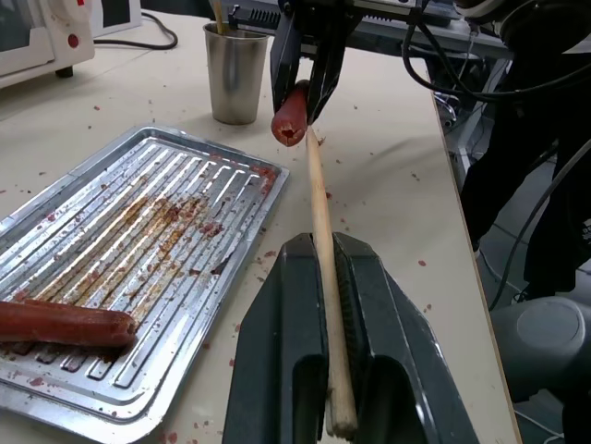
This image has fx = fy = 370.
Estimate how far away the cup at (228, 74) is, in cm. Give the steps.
Physical size ≈ 5.3 cm
Edges: (207, 71), (261, 79)
Size in pixels = √((261 − 207)² + (79 − 71)²) = 55 px
Depth = focal length × physical size ÷ size in pixels = 370 × 5.3 ÷ 55 = 35.7 cm
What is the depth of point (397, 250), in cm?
25.6
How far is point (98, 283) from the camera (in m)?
0.20
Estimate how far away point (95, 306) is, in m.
0.19
